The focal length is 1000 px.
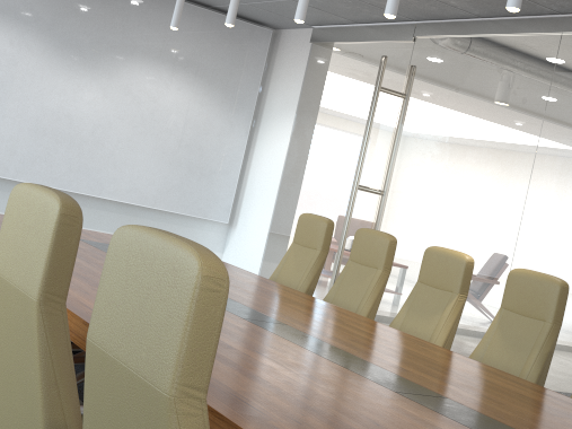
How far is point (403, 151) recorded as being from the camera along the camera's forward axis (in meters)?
9.90

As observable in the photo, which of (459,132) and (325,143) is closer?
(459,132)

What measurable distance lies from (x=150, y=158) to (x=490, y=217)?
461cm

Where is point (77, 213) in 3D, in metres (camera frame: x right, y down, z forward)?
(-0.51, 0.00, 2.44)

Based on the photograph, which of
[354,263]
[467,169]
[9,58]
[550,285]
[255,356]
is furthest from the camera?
[9,58]

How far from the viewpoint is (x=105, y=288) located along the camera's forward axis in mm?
2060

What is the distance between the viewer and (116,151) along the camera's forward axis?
11563mm

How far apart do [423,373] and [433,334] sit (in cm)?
187

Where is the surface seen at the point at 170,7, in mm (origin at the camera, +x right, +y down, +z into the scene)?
(-1355, -2436, 11648)

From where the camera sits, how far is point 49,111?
36.4ft

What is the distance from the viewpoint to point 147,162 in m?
11.8

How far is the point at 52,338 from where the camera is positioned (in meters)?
2.43

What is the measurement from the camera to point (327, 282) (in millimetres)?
10600

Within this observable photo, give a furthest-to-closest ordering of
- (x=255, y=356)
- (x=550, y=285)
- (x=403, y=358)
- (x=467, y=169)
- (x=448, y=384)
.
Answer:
1. (x=467, y=169)
2. (x=550, y=285)
3. (x=403, y=358)
4. (x=448, y=384)
5. (x=255, y=356)

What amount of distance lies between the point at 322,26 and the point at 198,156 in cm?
217

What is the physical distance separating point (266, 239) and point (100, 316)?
32.0 feet

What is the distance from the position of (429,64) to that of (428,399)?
21.1ft

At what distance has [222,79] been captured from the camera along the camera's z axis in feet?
39.8

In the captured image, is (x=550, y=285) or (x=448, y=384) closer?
(x=448, y=384)

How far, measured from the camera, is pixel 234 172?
12.4m

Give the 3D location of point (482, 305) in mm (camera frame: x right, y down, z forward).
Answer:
(1676, 771, 8610)

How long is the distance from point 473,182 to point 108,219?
4.76 m

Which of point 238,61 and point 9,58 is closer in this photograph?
point 9,58
